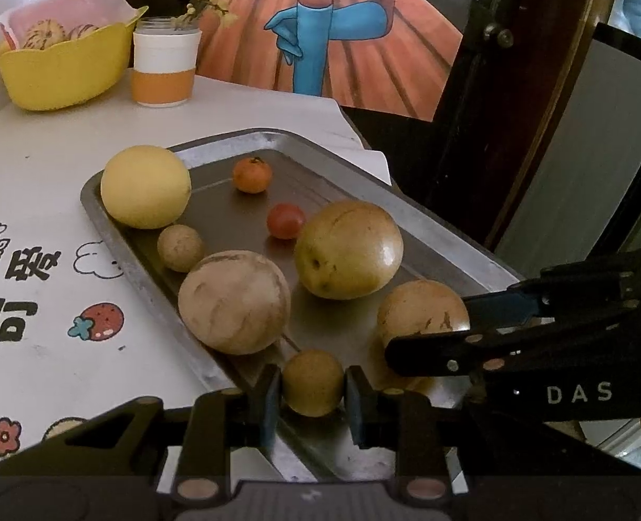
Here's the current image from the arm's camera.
The distance from the camera to the metal tray near (x=456, y=240) is 26.7 cm.
distance from the small orange citrus near (x=251, y=174) to the small round brown fruit near (x=313, y=382) is roughly 18.2 cm
Between the yellow bowl near (x=62, y=69) and the white table near (x=47, y=143), the distance is 9.0 cm.
Along the camera's viewing axis, the white table near (x=47, y=143) is 30.9 cm out.
Looking through the camera, the pale yellow round fruit near (x=145, y=186) is about 20.9 cm away.
Measured from the camera, the farther of the pale beige round fruit near (x=234, y=302) and the red cherry tomato near (x=286, y=220) is the red cherry tomato.
Relative to the camera, the small round brown fruit near (x=313, y=382) sits at a depth of 13.8 cm.
